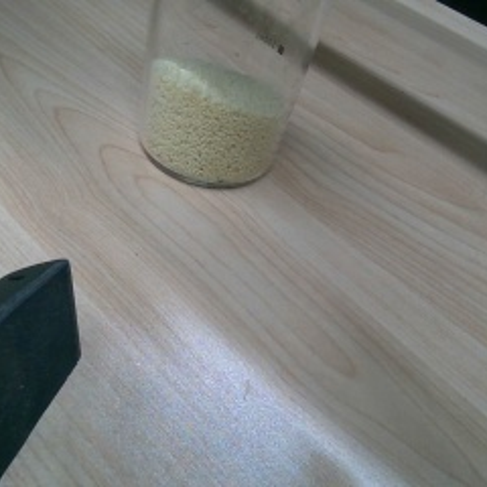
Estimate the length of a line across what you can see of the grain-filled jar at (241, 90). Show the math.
Actual span ≈ 5.4 cm
Endpoints: (146, 82), (298, 96)
Span in the image = sqrt((298 - 146)^2 + (96 - 82)^2) = 153 px
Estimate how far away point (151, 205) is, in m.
0.158
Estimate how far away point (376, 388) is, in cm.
13.1
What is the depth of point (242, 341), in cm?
13.0
